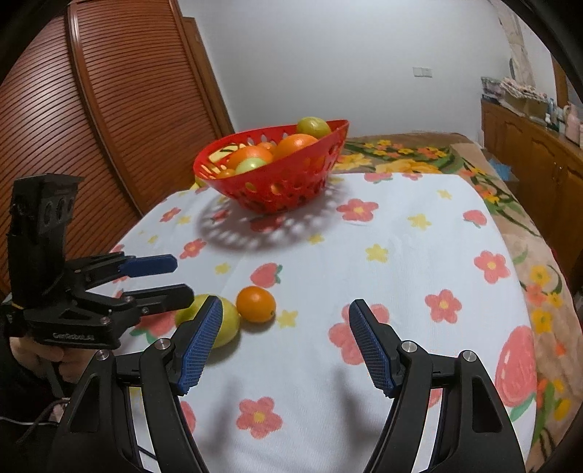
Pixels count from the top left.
Q: depth check: the spot at [371, 178] beyond the spot at [214, 135]?
A: No.
Q: Is a red basket in the frame?
A: Yes.
Q: Could you estimate how far the spot at [271, 233] is from the camera?
A: Around 29.1 centimeters.
